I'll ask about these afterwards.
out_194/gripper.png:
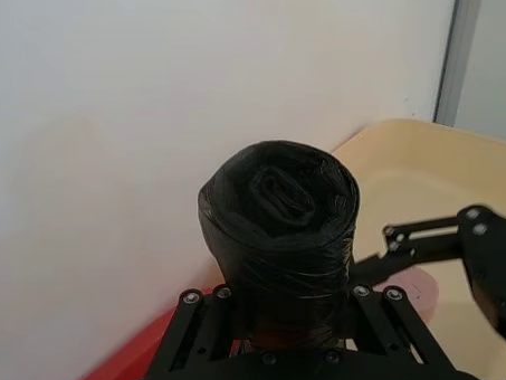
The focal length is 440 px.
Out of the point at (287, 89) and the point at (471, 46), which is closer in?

The point at (287, 89)

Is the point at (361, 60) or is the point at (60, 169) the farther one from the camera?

The point at (361, 60)

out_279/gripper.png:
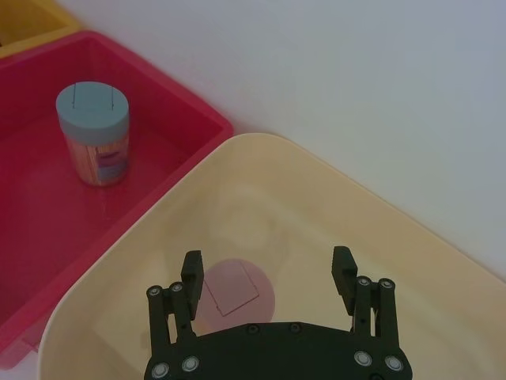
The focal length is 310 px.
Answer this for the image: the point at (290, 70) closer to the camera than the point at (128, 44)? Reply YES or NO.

YES

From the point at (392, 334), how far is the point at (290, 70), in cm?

19.2 cm

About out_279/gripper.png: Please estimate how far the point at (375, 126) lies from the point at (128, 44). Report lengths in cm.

23.9 cm

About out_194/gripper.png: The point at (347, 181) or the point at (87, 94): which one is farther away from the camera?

The point at (87, 94)

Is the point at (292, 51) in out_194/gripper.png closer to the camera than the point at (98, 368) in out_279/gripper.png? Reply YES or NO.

NO

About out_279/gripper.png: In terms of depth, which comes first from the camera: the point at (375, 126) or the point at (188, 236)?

The point at (375, 126)

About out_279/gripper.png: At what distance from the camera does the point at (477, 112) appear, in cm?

19.1 cm

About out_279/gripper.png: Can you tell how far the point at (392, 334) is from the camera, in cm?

12.0 cm

